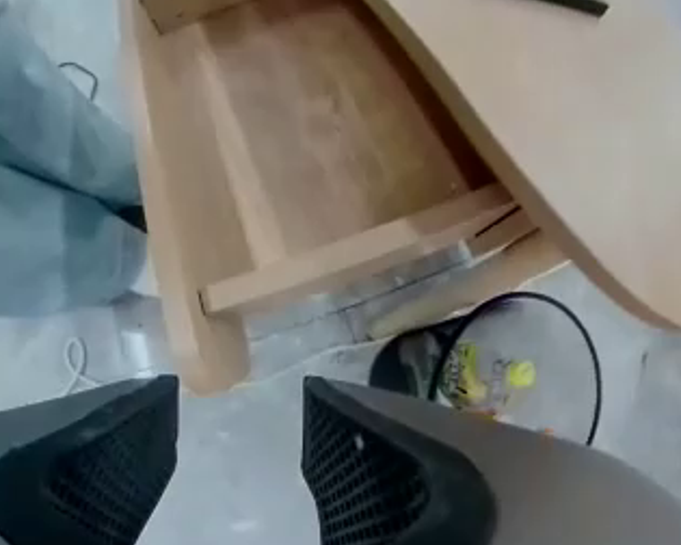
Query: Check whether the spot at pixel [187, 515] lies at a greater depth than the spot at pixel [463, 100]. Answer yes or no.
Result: Yes.
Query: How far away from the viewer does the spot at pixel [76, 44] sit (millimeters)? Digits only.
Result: 576
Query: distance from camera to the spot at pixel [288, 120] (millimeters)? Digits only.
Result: 266
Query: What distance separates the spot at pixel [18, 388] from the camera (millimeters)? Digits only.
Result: 418
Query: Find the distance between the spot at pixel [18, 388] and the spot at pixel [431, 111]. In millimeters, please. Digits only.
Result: 794
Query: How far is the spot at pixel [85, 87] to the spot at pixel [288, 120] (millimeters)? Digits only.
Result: 726
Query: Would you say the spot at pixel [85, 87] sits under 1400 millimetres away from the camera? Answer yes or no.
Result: Yes.
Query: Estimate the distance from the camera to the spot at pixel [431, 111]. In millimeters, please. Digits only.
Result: 275
